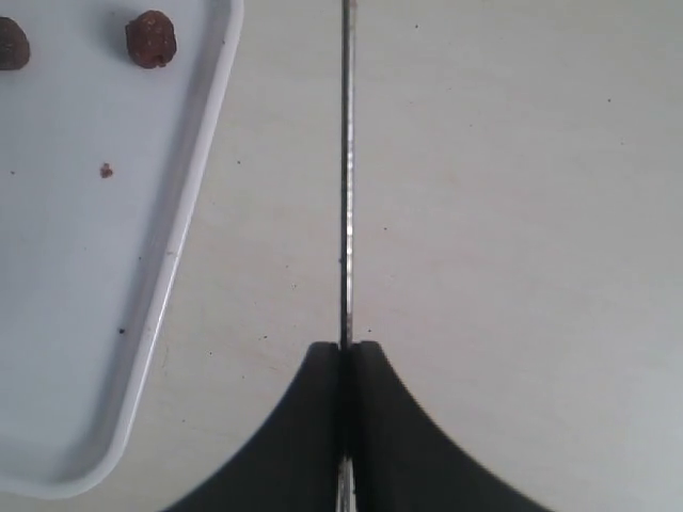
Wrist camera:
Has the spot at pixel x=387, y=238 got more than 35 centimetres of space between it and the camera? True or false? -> false
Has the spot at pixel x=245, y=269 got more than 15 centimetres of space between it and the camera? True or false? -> true
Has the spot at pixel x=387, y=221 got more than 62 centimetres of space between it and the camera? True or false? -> false
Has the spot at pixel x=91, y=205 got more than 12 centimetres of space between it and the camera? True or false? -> true
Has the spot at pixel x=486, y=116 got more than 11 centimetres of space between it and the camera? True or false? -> true
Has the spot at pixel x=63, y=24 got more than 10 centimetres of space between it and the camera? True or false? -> true
